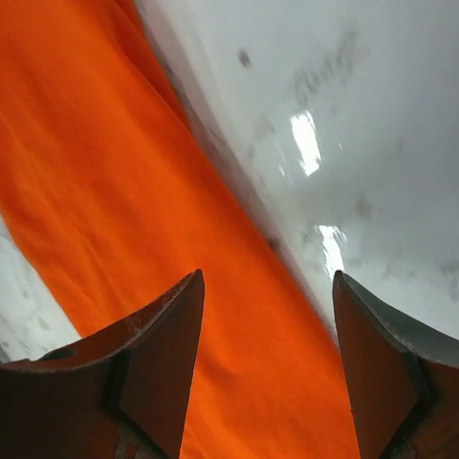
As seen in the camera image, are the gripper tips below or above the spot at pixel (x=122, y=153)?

Below

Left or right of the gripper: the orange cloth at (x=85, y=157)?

Left

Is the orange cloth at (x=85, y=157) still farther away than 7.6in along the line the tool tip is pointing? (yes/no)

No

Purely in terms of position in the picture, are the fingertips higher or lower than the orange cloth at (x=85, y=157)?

Lower

